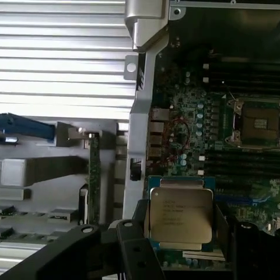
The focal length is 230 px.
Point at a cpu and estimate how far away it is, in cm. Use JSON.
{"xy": [178, 217], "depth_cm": 13.8}
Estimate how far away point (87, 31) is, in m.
0.383
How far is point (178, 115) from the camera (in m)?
0.357
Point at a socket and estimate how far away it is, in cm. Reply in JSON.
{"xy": [259, 122], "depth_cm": 34.5}
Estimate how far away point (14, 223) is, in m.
0.369
